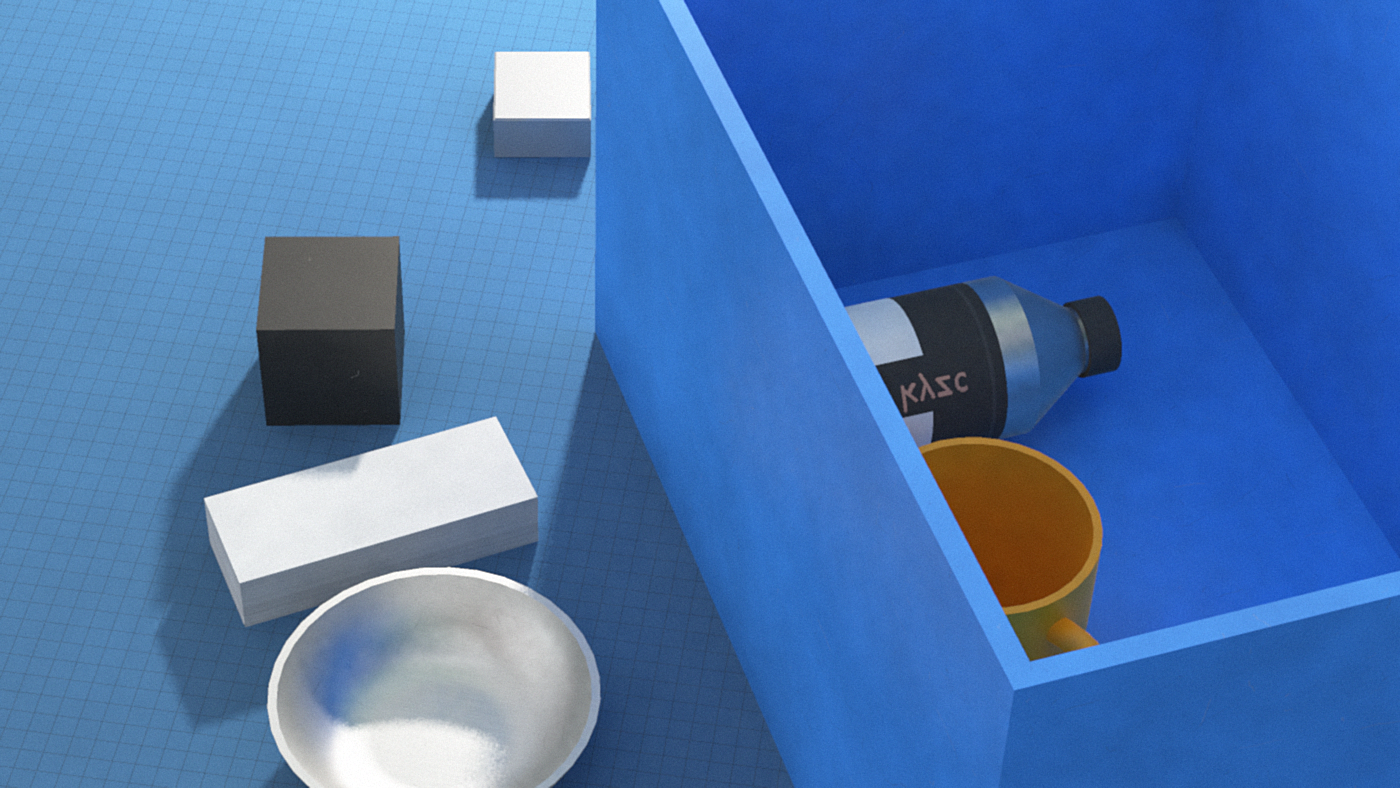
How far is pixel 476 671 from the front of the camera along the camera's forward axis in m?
1.075

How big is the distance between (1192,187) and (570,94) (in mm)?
264

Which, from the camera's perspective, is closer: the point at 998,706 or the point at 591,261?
the point at 998,706

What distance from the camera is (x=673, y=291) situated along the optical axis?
1.068m

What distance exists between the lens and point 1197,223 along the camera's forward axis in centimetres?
124.1

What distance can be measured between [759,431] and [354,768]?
189 mm

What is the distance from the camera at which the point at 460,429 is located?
1132 mm

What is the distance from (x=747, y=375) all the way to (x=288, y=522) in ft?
0.663

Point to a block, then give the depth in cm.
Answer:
[371,519], 109.9 cm

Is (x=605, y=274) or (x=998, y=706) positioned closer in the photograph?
(x=998, y=706)

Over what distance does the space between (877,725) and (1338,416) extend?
1.002 feet

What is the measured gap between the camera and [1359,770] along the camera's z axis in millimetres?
885

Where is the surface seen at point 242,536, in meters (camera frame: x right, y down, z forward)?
(-0.166, 0.052, 1.091)

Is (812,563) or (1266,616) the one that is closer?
(1266,616)

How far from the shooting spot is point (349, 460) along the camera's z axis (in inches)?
44.07

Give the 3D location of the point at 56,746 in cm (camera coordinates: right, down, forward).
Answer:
(-22.5, 12.3, 105.3)

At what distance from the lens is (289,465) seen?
1.150 metres

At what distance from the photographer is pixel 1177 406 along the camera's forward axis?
1.182 meters
